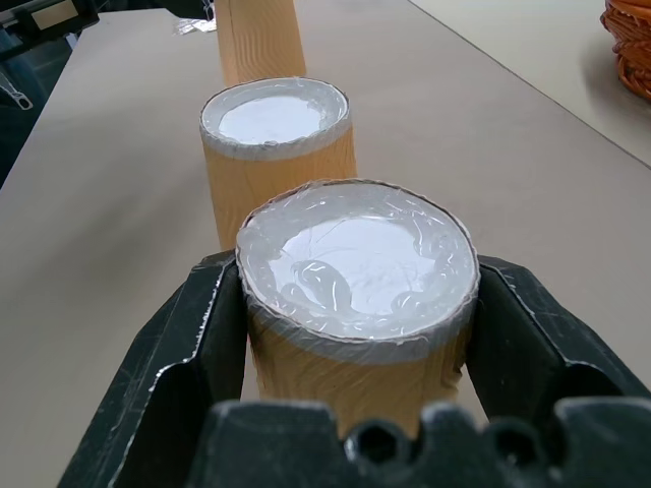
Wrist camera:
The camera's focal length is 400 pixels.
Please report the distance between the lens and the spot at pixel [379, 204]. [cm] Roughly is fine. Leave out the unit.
10
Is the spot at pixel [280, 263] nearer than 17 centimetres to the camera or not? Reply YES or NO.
YES
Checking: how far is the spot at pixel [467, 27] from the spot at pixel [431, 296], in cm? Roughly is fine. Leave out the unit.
47
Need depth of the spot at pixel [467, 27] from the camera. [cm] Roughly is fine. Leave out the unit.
45
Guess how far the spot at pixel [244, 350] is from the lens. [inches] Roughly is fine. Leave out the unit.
4
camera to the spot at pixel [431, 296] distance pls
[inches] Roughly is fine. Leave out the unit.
3
